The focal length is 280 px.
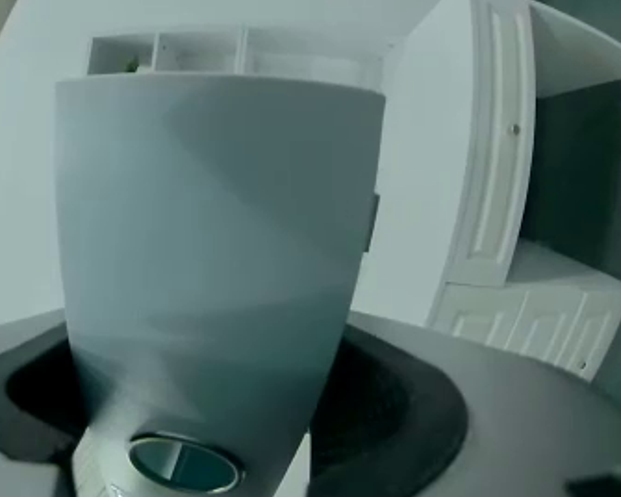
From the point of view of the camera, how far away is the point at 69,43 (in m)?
0.749

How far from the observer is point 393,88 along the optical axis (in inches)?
33.88

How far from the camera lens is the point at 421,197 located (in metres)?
0.688

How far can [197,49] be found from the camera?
0.812m

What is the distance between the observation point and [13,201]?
98.8 cm

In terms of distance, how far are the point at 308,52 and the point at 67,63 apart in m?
1.159

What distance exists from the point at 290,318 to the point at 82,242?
0.056 m

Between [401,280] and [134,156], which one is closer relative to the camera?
[134,156]

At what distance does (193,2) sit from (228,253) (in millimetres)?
1041

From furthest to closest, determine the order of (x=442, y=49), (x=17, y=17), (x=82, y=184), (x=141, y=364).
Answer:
(x=17, y=17), (x=442, y=49), (x=141, y=364), (x=82, y=184)

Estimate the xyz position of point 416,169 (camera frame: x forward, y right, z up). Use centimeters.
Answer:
(72.2, 27.3, 18.5)

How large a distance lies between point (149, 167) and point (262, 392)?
7.2 cm

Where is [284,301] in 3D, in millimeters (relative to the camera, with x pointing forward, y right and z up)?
(73, -6, -13)

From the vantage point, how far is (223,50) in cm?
84.7

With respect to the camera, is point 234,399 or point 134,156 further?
point 234,399

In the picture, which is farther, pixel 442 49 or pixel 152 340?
pixel 442 49

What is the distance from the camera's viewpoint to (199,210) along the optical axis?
0.190 feet

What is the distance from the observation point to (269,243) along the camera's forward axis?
66 mm

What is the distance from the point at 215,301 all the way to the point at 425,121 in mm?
745

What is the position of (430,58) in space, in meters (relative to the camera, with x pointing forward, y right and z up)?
(0.615, 0.331, 0.432)

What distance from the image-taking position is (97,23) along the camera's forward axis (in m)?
0.724

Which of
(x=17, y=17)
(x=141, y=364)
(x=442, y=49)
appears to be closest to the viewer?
(x=141, y=364)

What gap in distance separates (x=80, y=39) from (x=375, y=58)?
1.335 metres
